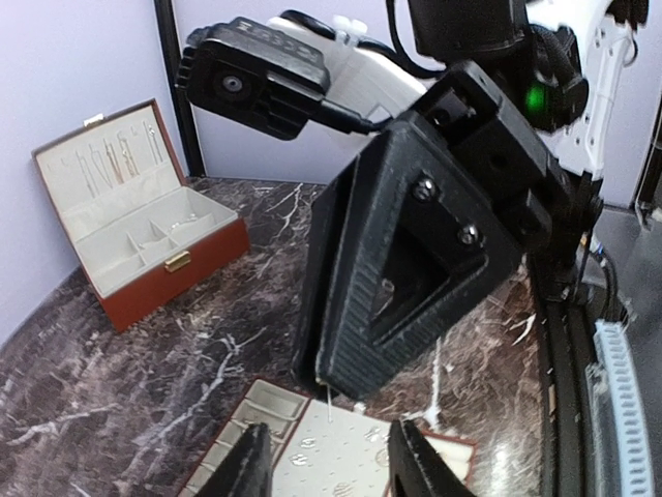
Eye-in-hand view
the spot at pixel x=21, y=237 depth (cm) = 43
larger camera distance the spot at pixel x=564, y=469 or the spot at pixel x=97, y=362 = spot at pixel x=97, y=362
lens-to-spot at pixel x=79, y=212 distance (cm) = 48
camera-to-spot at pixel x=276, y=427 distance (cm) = 28
